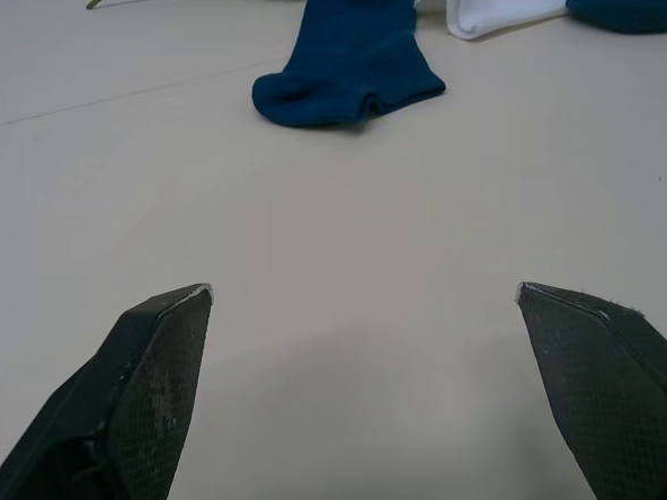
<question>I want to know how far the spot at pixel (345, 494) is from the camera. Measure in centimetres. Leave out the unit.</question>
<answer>9.4</answer>
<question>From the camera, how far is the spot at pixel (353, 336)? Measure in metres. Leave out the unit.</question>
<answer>0.131</answer>
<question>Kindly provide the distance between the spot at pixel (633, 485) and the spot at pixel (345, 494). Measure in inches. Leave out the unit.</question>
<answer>2.1</answer>
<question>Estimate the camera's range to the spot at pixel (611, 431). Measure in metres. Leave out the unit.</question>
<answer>0.069</answer>
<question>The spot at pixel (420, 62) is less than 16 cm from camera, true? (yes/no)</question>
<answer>no</answer>
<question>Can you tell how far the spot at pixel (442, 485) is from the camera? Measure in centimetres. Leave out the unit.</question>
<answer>9.2</answer>
